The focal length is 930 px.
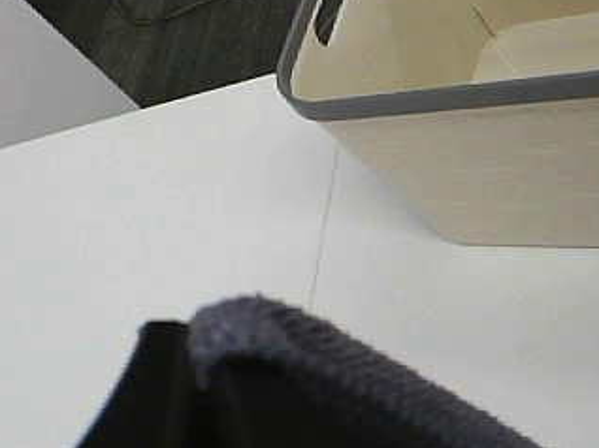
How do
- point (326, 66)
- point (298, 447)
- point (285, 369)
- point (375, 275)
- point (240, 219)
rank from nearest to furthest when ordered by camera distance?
point (298, 447) < point (285, 369) < point (326, 66) < point (375, 275) < point (240, 219)

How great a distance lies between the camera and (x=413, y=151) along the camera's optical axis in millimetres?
620

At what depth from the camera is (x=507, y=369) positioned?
672 mm

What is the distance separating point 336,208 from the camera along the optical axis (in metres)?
0.83

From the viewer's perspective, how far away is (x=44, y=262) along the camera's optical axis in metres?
1.03

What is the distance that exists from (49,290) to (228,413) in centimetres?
94.3

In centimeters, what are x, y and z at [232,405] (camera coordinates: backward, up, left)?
(-9.5, -1.8, 0.7)

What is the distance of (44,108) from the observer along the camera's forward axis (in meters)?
1.47

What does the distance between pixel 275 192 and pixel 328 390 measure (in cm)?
76.7

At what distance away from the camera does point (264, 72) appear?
2.14m

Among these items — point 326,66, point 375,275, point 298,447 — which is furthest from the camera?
point 375,275

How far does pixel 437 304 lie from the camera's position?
729mm

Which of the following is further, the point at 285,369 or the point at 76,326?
the point at 76,326

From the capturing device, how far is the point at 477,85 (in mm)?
544

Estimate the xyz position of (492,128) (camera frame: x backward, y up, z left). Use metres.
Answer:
(-0.570, 0.057, -0.114)

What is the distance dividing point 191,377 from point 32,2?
3135mm

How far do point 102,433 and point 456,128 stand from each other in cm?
51.0

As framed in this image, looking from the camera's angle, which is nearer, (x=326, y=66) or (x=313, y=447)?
(x=313, y=447)

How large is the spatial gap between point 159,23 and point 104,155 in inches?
59.46

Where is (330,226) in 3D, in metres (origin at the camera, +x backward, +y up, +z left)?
(-0.825, -0.002, -0.027)

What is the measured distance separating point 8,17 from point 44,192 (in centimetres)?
47.0

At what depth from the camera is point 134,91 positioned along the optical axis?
2.39 m

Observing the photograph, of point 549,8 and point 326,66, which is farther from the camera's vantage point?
point 549,8
